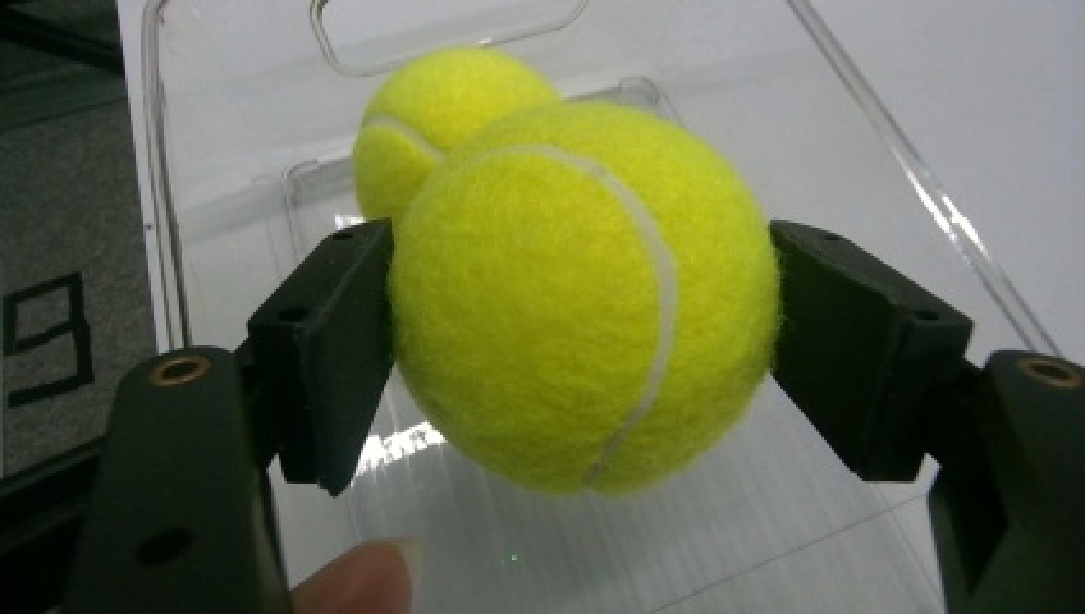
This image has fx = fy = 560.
Width-wise, the tennis ball near (584,280) comes in at 2.7 inches.
